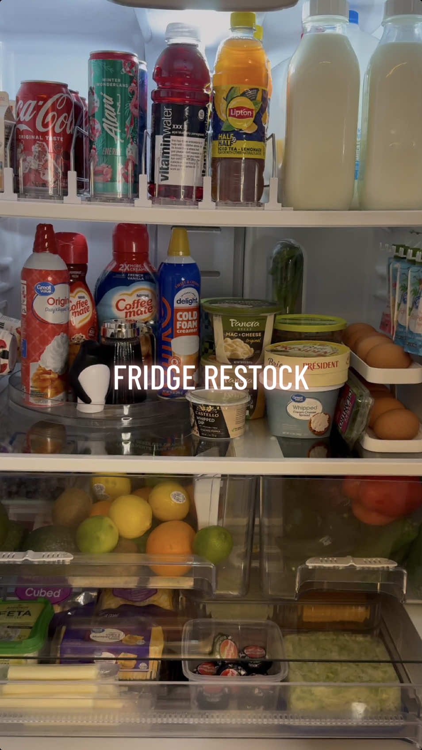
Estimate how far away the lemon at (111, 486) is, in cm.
113.2
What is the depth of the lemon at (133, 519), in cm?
112.8
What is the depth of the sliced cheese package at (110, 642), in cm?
111.4
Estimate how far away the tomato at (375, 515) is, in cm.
113.6
